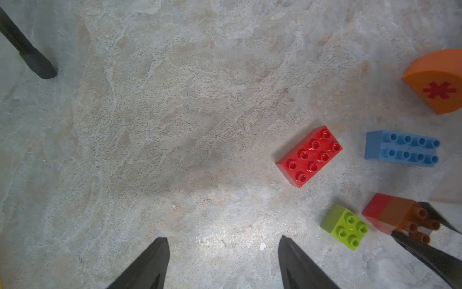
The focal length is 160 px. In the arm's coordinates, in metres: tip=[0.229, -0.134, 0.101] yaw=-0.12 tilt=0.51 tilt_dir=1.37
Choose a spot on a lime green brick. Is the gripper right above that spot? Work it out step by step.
Lime green brick: pixel (342, 224)
Where the gripper would land: (221, 202)
Error right in the picture: about 0.130 m
Error up in the picture: about -0.020 m
Picture right, in the arm's axes = (cos(yaw), sin(yaw)) = (cos(-0.12), sin(-0.12)) = (0.993, -0.120)
Picture up, in the arm's axes = (-sin(yaw), cos(yaw)) = (0.120, 0.993)
Move = error right * picture right + error up * picture up = 0.130 * (0.993, -0.120) + (-0.020) * (0.120, 0.993) = (0.127, -0.035) m
New position = tip + move = (0.229, -0.134) + (0.127, -0.035) = (0.356, -0.169) m
Length of the move = sqrt(0.127^2 + (-0.035)^2) = 0.132 m
Lined up (within 0.02 m)? 0.132 >= 0.02, so no
